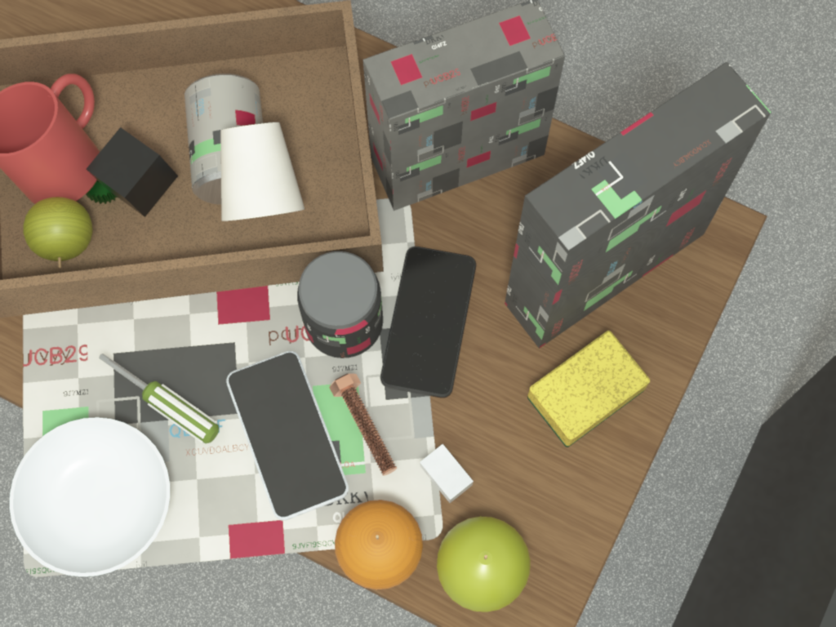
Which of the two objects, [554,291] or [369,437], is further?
[369,437]

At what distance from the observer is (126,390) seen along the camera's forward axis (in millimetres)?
1270

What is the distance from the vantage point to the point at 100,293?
1264mm

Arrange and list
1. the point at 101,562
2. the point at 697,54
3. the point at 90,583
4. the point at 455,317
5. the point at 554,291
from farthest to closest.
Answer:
the point at 697,54, the point at 90,583, the point at 455,317, the point at 101,562, the point at 554,291

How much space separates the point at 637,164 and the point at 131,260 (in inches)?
20.69

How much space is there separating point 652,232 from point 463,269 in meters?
0.212

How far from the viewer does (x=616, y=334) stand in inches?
50.67

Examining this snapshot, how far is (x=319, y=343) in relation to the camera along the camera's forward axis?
124.6cm

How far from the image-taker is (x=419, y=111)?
114.1cm

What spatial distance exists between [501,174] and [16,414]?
0.925 meters

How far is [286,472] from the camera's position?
4.058ft

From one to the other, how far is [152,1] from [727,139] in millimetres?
656

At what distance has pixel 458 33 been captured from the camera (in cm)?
115.8

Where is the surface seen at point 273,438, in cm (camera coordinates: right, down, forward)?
(-13.5, 11.6, 124.7)

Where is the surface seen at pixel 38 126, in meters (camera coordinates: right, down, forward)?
(-0.375, -0.184, 1.316)

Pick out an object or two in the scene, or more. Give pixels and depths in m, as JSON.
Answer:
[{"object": "phone", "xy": [286, 435], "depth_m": 1.248}, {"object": "jar", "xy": [340, 304], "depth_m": 1.189}]

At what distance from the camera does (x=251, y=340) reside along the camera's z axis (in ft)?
4.216

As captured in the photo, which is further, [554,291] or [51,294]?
[51,294]
